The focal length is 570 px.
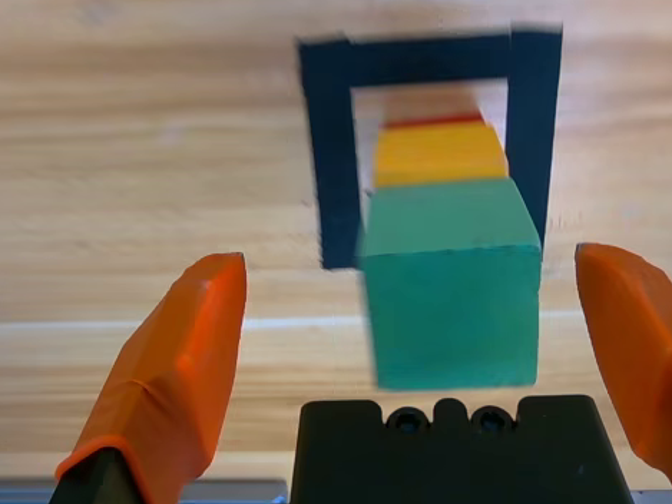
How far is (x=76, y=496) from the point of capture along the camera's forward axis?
78mm

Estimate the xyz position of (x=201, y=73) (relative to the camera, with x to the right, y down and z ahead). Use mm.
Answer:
(-54, -72, 231)

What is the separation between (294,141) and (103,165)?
0.09 meters

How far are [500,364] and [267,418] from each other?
20.6 cm

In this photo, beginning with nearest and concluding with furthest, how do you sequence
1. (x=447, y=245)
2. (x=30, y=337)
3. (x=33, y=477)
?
(x=447, y=245) < (x=30, y=337) < (x=33, y=477)

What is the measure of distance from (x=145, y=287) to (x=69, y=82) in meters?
0.10

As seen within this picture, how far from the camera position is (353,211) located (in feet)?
0.83

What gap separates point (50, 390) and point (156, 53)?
200 millimetres

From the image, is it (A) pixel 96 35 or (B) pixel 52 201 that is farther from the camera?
(B) pixel 52 201

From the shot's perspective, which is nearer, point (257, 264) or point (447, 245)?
point (447, 245)

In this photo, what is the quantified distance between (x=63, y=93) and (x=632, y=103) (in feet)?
0.77

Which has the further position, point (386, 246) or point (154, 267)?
point (154, 267)

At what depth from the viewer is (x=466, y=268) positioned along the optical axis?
126mm

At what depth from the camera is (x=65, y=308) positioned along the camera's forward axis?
0.965 ft

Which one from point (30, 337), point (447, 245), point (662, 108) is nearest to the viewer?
point (447, 245)

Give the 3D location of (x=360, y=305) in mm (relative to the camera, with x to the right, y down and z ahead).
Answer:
(12, 26, 275)

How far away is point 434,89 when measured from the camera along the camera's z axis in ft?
0.73

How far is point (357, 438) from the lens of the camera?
0.250ft

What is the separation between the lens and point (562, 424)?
0.247 ft

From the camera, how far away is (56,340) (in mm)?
304

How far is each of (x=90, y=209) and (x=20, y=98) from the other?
2.15 inches

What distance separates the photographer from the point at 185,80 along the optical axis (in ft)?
0.76

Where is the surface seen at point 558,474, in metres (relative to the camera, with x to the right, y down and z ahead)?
(0.028, 0.028, 0.069)
